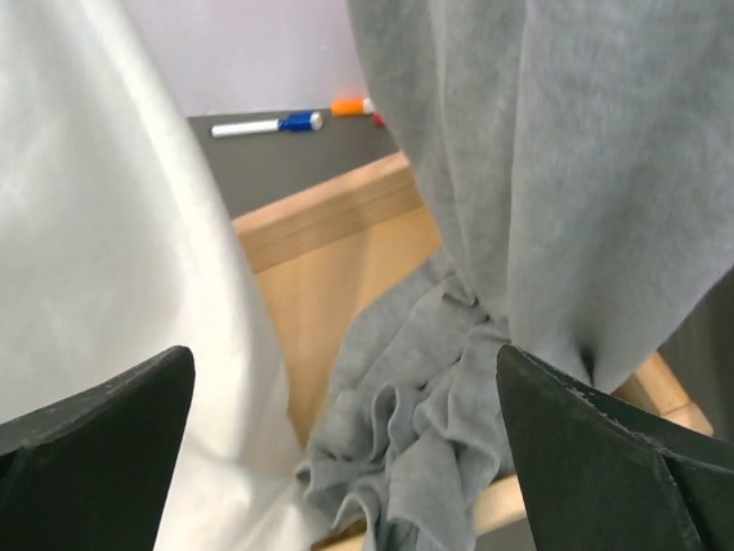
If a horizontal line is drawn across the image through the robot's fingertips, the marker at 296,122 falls above it.
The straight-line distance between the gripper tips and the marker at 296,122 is 0.351 m.
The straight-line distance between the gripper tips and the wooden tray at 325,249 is 0.240 m.
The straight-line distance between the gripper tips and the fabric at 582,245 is 0.086 m.
